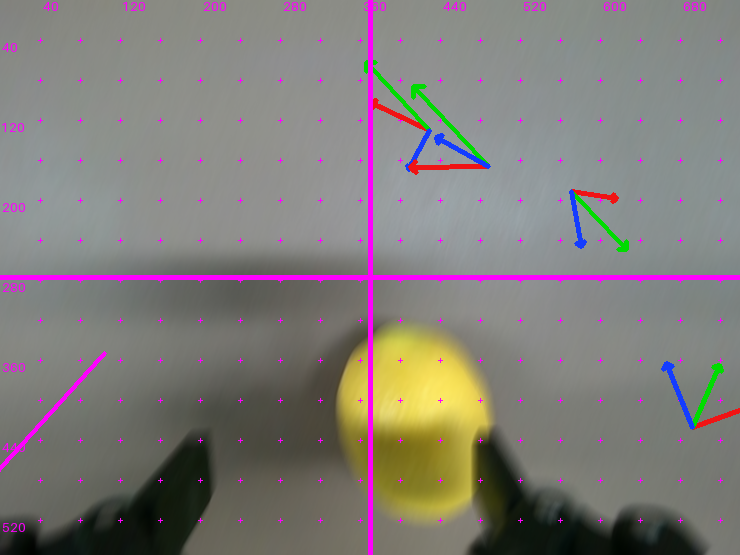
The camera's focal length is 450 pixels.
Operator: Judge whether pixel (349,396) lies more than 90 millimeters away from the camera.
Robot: Yes.
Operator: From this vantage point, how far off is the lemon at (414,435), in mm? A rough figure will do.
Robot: 170 millimeters.
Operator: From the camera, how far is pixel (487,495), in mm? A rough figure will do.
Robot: 132 millimeters.
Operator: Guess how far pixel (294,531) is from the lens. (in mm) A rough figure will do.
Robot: 233 millimeters.
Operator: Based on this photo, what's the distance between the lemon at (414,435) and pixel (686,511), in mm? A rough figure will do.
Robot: 171 millimeters.
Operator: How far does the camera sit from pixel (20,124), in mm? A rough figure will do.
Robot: 218 millimeters.
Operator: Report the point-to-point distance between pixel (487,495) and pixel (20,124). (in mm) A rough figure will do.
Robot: 264 millimeters.
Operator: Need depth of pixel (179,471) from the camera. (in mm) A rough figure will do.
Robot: 125 millimeters.
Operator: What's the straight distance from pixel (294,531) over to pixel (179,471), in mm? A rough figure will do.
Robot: 133 millimeters.
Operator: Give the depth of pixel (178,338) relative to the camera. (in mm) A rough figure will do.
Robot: 228 millimeters.
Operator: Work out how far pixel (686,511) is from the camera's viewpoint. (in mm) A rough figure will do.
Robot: 231 millimeters.
